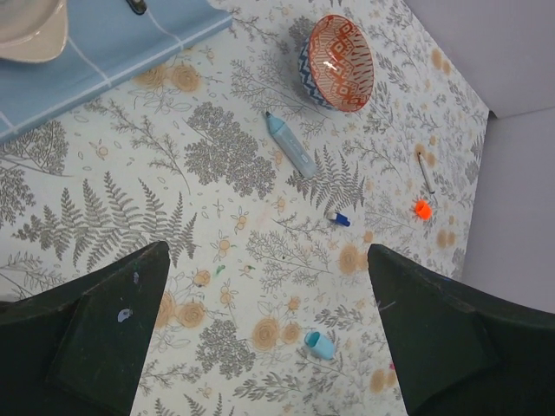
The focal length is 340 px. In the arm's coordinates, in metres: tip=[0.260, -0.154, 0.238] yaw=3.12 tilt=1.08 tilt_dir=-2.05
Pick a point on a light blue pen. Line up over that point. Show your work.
Light blue pen: at (280, 132)
Where the gripper would land: (121, 236)
Offset right in the picture ≈ 0.174 m
Offset up in the picture ≈ 0.124 m
Picture right, in the arm's axes = (cos(yaw), sin(yaw)) = (cos(3.12), sin(3.12)) = (-1.000, 0.022)
Picture up, in the arm's axes = (-sin(yaw), cos(yaw)) = (-0.022, -1.000)
Move = offset right · picture right + offset up · picture up = 0.174 · (-1.000, 0.022) + 0.124 · (-0.022, -1.000) = (-0.177, -0.120) m
Goal = tip + move = (0.260, -0.154) + (-0.177, -0.120) = (0.083, -0.274) m
Length of the move = √((-0.177)² + (-0.120)²) = 0.214 m
Already lined up (within 0.02 m)? 0.214 ≥ 0.02, so no
